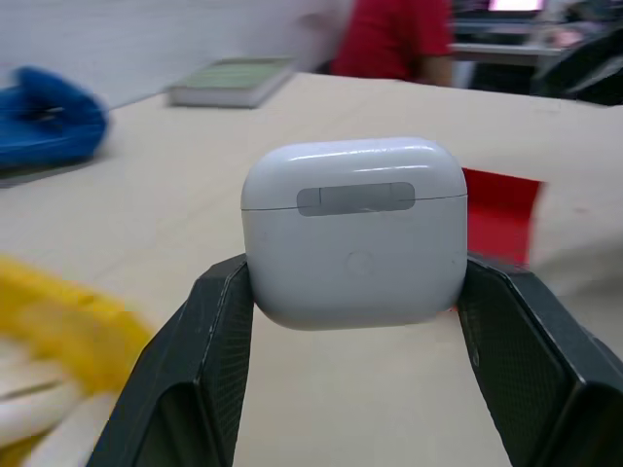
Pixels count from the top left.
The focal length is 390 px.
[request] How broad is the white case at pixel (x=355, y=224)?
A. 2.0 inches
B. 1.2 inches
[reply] A.
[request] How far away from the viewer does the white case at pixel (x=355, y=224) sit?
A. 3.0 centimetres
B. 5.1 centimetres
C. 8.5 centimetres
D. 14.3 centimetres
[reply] C.
